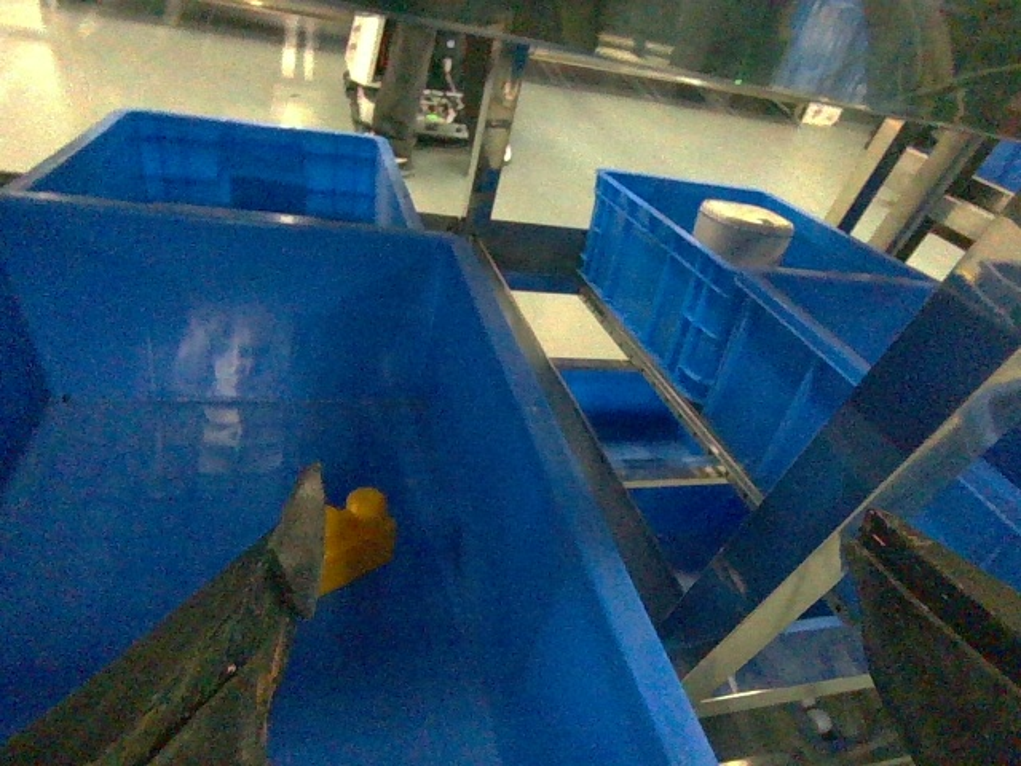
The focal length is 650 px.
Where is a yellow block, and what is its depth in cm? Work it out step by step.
Position in the image: (354, 538)
Edge pixels: (356, 578), (363, 487)
Size in the image = sqrt((363 - 356)^2 + (578 - 487)^2) = 91 px
Actual size ≈ 6.3 cm
Distance from the camera = focal length * actual size / size in the image = 650 * 6.3 / 91 = 45.0 cm
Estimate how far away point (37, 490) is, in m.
0.455
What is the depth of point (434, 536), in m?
0.485
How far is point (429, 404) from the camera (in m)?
0.567
